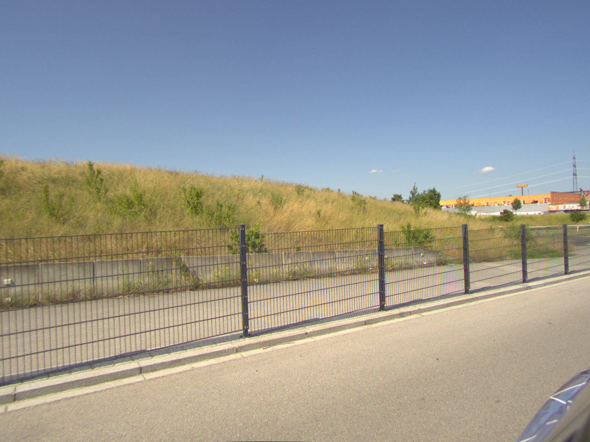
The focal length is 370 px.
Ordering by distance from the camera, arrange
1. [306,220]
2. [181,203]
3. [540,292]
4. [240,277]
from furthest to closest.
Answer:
[306,220], [181,203], [240,277], [540,292]

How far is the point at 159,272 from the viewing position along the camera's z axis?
8.58 m

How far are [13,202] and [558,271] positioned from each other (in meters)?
18.2

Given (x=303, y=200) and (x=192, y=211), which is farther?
(x=303, y=200)

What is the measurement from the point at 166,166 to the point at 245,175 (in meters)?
5.68

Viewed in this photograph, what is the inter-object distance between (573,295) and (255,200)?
46.0 feet

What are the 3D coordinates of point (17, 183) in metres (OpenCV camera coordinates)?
(-11.47, -1.48, 14.29)

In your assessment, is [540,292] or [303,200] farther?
[303,200]

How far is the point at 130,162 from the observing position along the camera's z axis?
23.6 meters

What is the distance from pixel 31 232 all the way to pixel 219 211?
6.77m

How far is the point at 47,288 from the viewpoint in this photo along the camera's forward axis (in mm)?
7026

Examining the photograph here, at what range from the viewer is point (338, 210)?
20.7 m

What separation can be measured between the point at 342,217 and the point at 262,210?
16.1ft

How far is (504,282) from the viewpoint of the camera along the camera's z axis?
28.8 feet

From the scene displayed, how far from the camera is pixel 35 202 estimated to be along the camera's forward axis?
13.4 m

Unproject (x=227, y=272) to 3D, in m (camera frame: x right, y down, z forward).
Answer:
(-1.70, 1.24, 9.09)

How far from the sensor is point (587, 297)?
7.51m

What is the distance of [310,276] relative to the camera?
10910 mm

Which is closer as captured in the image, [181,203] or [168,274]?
[168,274]

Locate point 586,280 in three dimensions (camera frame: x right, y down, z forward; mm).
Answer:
(7084, 1409, 9521)

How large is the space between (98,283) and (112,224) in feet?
17.8

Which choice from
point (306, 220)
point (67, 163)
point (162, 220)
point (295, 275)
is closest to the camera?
point (295, 275)

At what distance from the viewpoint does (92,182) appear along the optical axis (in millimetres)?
15836
